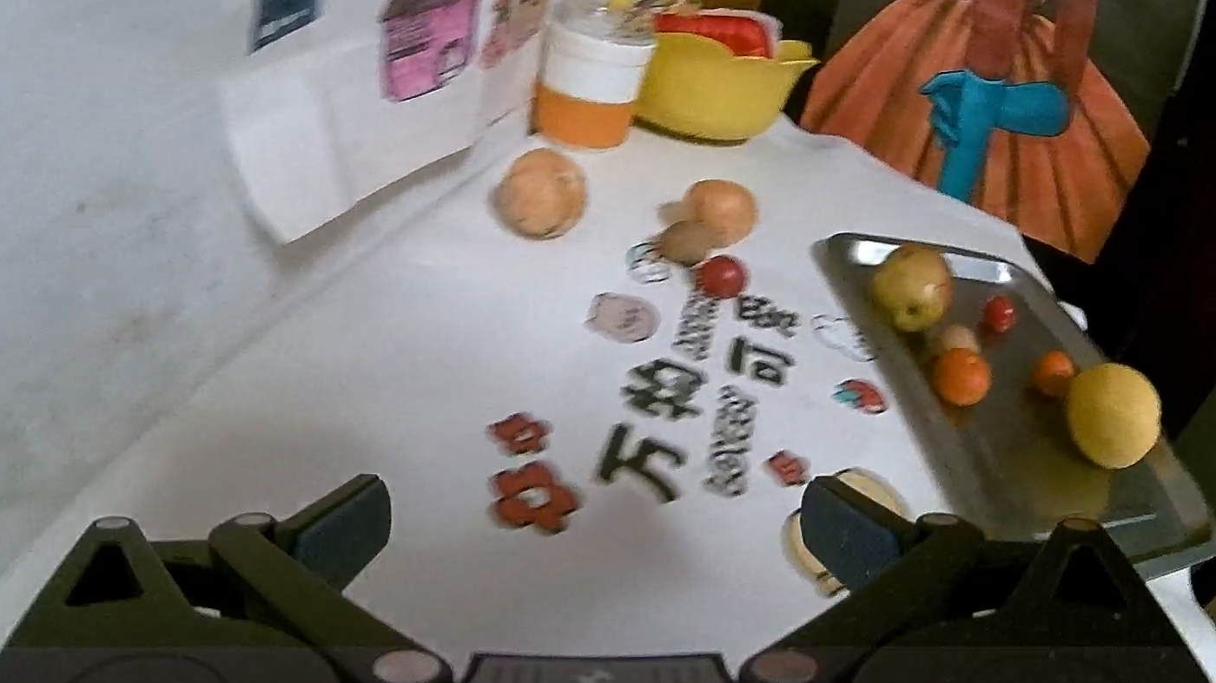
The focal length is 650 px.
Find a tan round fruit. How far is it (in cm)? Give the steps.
Pixel: (538, 199)
Endpoints: (517, 233), (568, 158)
Size in pixels = √((568 − 517)² + (233 − 158)²) = 91 px
Real size ≈ 5.1 cm
Distance from the camera = focal length × real size / size in pixels = 650 × 5.1 / 91 = 36.4 cm
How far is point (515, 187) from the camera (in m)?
0.344
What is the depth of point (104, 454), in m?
0.172
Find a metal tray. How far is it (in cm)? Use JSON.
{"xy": [1012, 473], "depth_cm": 27.3}
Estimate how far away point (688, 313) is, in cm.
33.3
